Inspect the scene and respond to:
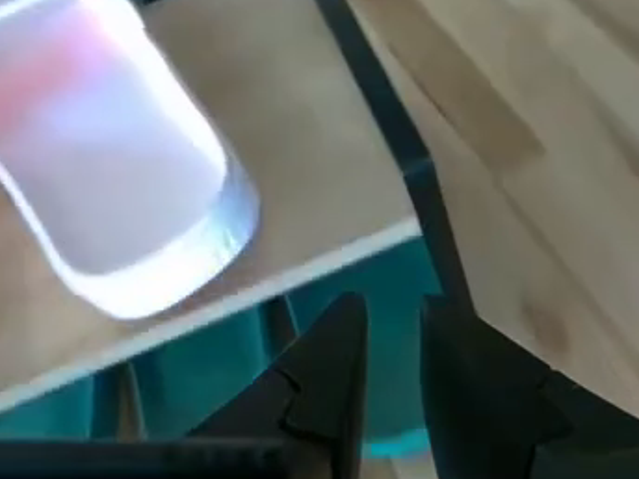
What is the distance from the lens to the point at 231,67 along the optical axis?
280 millimetres

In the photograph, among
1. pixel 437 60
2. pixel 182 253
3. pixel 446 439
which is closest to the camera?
pixel 446 439

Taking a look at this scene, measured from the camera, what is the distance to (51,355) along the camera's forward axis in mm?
233

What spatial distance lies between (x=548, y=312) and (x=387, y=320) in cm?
8.9

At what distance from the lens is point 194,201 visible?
8.48 inches

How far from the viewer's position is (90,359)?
230 millimetres

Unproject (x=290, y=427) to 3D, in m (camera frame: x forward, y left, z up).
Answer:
(0.061, 0.003, -0.019)

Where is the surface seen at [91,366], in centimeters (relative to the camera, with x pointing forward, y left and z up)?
(23.3, 8.6, -4.8)

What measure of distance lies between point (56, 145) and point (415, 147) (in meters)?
0.157

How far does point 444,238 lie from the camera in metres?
0.221

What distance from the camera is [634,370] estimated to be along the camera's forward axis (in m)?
0.299

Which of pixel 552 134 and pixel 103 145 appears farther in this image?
pixel 552 134

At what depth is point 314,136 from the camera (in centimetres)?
24.3

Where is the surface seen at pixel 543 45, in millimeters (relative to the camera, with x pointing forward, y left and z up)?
(417, -160, 138)

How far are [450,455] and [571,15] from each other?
422mm

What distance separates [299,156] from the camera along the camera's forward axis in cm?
24.0

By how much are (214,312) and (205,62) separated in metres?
0.129

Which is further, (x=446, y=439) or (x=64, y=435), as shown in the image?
(x=64, y=435)

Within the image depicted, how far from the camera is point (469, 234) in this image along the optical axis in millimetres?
364

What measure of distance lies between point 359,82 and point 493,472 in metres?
0.162

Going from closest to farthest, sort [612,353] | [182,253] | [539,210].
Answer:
1. [182,253]
2. [612,353]
3. [539,210]

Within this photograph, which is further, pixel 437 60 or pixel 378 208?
pixel 437 60

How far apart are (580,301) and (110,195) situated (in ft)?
0.807
